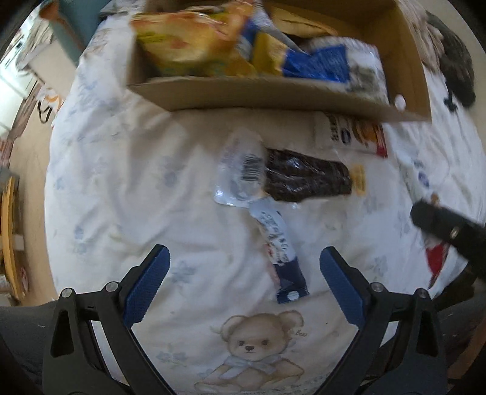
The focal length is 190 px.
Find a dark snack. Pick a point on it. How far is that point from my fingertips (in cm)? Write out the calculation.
Where the fingertips would meet: at (243, 243), depth: about 13.1 cm
Dark snack: at (296, 177), depth: about 16.3 cm
Forward = object depth - fingertip depth = 16.3 - 13.1 = 3.2 cm
Right of the fingertips: about 4.7 cm
Down from the fingertips: about -5.0 cm
Distance = sqrt(forward^2 + right^2 + down^2) = sqrt(3.2^2 + 4.7^2 + (-5.0)^2) = 7.6 cm
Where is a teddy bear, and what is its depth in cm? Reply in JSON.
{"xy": [255, 340], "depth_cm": 12.8}
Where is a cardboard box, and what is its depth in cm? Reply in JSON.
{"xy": [167, 94], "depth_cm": 11.6}
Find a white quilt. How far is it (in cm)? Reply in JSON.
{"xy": [132, 169], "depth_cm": 15.6}
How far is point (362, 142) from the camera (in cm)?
17.1
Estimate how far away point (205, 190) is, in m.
0.159
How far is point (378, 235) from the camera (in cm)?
15.9
